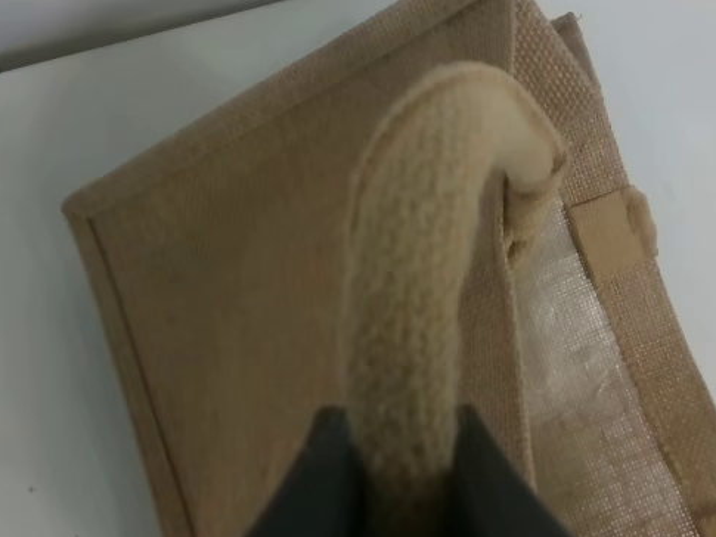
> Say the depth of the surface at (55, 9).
41.5 centimetres
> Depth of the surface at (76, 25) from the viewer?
43.0 centimetres
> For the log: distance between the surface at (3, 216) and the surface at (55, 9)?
9.9 centimetres
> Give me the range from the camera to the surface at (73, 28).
43.2 centimetres
